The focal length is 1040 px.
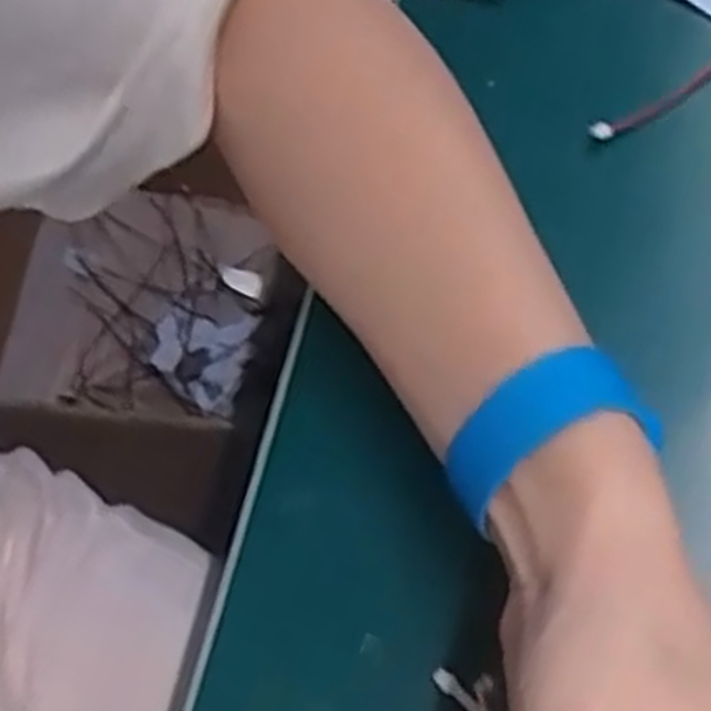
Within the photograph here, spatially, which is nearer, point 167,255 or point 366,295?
point 366,295

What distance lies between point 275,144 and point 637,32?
14.4 centimetres

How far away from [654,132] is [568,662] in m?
0.20

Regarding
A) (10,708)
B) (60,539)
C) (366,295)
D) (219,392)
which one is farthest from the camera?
(219,392)

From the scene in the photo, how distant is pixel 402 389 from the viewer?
27.1 centimetres

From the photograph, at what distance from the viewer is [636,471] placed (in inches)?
8.46

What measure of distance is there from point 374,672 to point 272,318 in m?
0.84

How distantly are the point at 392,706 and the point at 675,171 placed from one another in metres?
0.19

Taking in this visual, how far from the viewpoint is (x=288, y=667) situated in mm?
280

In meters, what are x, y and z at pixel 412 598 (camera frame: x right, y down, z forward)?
(0.015, 0.064, 0.271)

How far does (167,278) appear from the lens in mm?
1111

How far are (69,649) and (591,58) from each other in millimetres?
295

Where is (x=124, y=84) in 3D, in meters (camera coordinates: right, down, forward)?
(-0.059, -0.069, 0.285)

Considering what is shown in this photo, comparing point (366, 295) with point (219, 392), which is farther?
point (219, 392)

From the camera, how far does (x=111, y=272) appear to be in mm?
1108

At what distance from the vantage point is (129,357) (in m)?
1.08

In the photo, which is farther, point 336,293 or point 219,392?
point 219,392

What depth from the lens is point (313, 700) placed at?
274 mm

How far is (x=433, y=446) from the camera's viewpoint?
26.2 cm

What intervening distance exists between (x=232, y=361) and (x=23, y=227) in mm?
253

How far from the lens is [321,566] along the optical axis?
0.29m

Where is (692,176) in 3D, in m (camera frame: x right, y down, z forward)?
(0.108, -0.057, 0.332)

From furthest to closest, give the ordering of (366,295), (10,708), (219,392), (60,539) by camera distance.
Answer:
1. (219,392)
2. (60,539)
3. (10,708)
4. (366,295)
